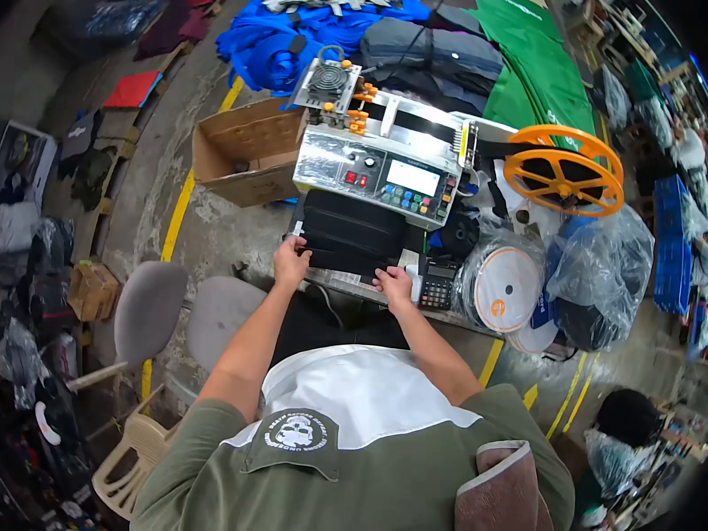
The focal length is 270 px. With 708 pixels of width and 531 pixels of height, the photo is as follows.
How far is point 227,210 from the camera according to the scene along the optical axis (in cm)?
147.2

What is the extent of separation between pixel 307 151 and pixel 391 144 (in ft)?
0.680

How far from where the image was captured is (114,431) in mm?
1134

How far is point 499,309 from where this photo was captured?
0.706m

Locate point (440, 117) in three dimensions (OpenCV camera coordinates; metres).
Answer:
(0.239, -0.398, 0.628)

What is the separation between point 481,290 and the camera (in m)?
0.700

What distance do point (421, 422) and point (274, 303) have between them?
370 millimetres

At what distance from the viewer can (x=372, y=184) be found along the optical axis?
641 mm

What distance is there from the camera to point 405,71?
66.5 cm

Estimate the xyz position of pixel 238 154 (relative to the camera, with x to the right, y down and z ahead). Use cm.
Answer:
(-48.3, -47.7, 101.8)

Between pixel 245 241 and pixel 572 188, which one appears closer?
pixel 572 188

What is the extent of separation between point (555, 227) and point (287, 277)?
903mm

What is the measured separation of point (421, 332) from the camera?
533 millimetres

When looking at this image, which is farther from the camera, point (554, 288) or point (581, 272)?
point (554, 288)

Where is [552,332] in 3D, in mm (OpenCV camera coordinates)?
(765, 247, 811)

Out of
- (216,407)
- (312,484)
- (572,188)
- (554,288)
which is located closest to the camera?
(312,484)

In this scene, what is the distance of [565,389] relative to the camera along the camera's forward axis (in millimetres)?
1462

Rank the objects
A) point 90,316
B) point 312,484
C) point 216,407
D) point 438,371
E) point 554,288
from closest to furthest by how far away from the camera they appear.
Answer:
point 312,484
point 216,407
point 438,371
point 554,288
point 90,316

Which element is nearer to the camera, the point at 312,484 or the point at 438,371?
the point at 312,484

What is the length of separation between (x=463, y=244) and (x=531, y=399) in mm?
1560

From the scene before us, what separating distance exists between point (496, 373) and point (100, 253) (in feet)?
9.846

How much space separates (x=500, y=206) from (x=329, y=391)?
78.1 cm

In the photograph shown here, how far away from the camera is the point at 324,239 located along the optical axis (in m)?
0.742
